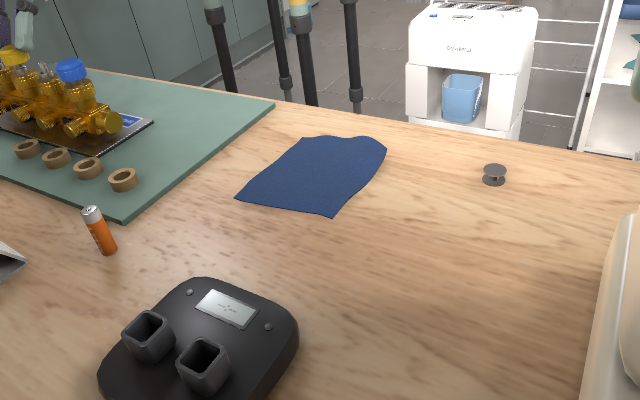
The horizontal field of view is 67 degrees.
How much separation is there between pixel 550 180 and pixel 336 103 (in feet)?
6.28

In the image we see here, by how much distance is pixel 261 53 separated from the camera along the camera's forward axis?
295.2 cm

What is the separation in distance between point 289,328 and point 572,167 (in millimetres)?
318

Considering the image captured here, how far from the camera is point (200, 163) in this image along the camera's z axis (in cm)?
53.4

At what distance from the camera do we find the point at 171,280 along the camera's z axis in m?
0.40

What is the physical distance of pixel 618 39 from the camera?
1.51 meters

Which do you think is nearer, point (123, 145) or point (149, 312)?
point (149, 312)

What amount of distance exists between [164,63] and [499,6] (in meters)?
1.57

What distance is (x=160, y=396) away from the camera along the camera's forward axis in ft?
0.95

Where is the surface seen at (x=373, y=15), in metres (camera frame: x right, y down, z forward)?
(0.366, -1.263, 3.295)

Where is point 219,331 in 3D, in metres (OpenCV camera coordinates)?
(-0.068, 0.089, 0.324)

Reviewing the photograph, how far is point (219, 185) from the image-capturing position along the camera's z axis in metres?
0.50

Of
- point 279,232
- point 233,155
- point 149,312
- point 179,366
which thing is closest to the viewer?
point 179,366

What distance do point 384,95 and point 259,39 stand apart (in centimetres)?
106.2

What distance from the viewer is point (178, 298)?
1.155 feet

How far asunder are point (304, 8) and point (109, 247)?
0.86 m

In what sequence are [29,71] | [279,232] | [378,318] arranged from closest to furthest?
[378,318]
[279,232]
[29,71]

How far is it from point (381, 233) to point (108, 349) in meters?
0.23

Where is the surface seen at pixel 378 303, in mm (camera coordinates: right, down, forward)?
(43, 77, 356)

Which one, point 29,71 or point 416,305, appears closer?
point 416,305

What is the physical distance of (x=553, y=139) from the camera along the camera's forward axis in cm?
185.8

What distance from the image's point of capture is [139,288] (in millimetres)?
396

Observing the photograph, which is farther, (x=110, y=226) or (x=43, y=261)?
(x=110, y=226)
